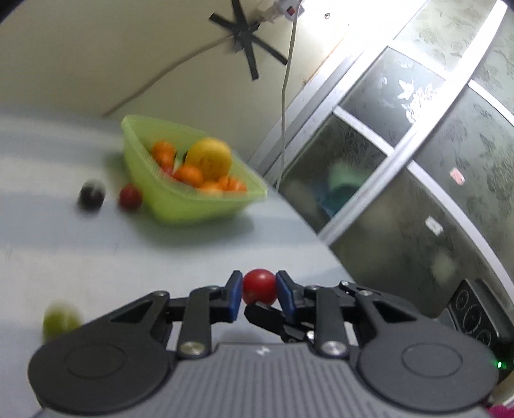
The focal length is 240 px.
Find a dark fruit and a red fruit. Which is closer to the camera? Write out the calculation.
Dark fruit: pixel (92, 195), depth ≈ 17.8 cm
Red fruit: pixel (259, 286), depth ≈ 15.3 cm
Depths: 15.3 < 17.8
Closer to the camera: red fruit
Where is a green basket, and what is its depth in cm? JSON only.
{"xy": [175, 202], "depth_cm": 21.5}
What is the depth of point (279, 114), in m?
0.64
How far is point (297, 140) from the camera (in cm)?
65.9
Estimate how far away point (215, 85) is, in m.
0.45
